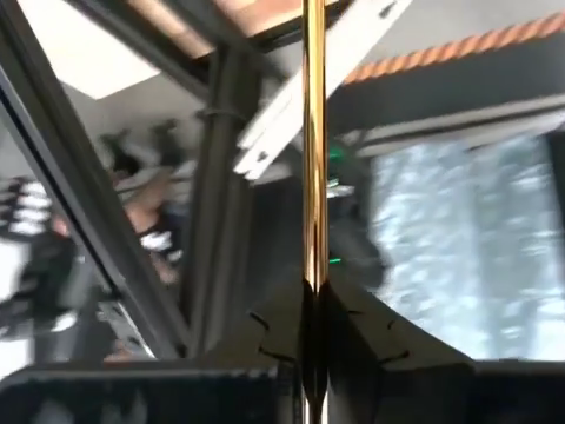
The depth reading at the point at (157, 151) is 212 centimeters.
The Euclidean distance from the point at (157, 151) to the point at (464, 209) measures 162 centimeters.
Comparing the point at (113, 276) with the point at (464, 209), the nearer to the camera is the point at (113, 276).
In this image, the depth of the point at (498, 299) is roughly 160 centimeters.
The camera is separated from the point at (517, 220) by 167 centimeters.
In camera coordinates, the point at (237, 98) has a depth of 25 centimeters.
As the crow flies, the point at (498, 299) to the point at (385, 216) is 66 centimeters.
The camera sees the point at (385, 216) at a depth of 202 centimeters.
